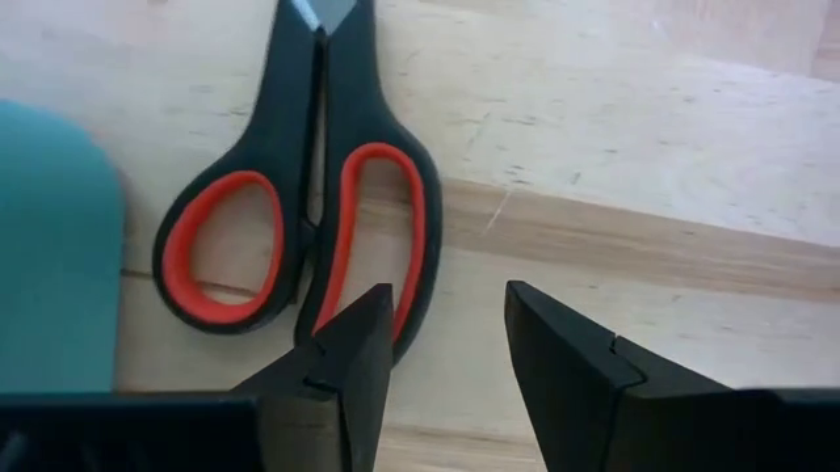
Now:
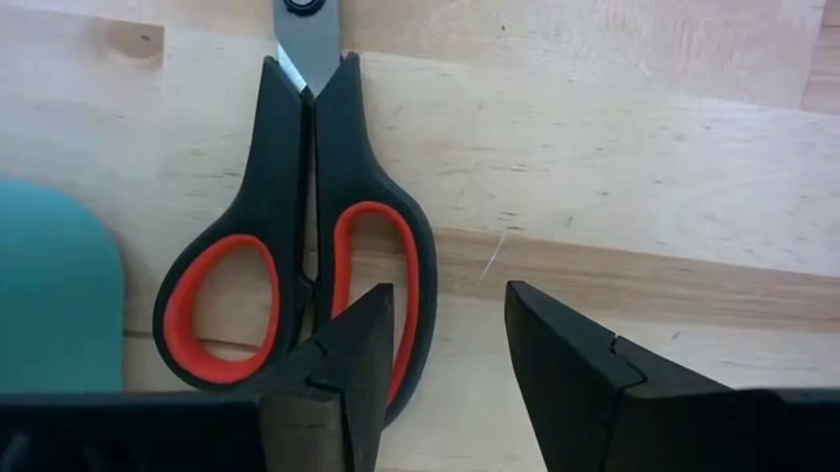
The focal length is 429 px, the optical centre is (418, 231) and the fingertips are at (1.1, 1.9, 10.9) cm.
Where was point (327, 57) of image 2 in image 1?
out of view
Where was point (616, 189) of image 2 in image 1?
[624, 148]
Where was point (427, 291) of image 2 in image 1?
[431, 246]
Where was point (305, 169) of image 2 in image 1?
[314, 112]
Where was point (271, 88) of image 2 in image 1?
[283, 27]
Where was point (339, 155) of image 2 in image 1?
[349, 99]
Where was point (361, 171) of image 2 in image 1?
[371, 116]
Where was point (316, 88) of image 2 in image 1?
[329, 29]
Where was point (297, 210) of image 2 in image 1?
[304, 153]
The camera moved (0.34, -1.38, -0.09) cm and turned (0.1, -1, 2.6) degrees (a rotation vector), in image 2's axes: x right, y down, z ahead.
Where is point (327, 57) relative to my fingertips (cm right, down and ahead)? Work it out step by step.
In image 1: out of view, so can't triangulate
Estimated depth ≈ 10.6 cm
Right of the camera = (x − centre x) × depth ÷ focal length = (327 − 418) × 10.6 ÷ 429 = -2.2 cm
Down from the camera = (y − centre y) × depth ÷ focal length = (57 − 231) × 10.6 ÷ 429 = -4.3 cm
Offset = (right, down, depth) − fingertips = (-2.2, -4.3, 10.6) − (1.1, 1.9, 10.9) = (-3.3, -6.2, -0.3) cm
Would closing now pinch that exact spot? no
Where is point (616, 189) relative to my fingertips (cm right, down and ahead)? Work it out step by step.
In image 1: (624, 148)
Lens distortion: small
Corrected for the turn = (624, 148) rotated by (-0.1, 1, -2.6) degrees = (629, 139)
Disparity in y = 139 − 189 = -50 px
Pixels from centre = 139 − 231 = -92 px
Depth = (focal length × move down − pixels from centre × move ahead) ÷ disparity = (429 × (-1.38) − (-92) × (-0.09)) ÷ (-50) = (-592.02 − 8.28) ÷ (-50) = -600.3 ÷ (-50) = 12.0 cm
Right of the camera = (x − centre x) × depth ÷ focal length = (616 − 418) × 12.0 ÷ 429 = 5.5 cm
Down from the camera = (y − centre y) × depth ÷ focal length = (189 − 231) × 12.0 ÷ 429 = -1.2 cm
Offset = (right, down, depth) − fingertips = (5.5, -1.2, 12.0) − (1.1, 1.9, 10.9) = (4.4, -3.1, 1.1) cm
Would closing now pinch that exact spot? no
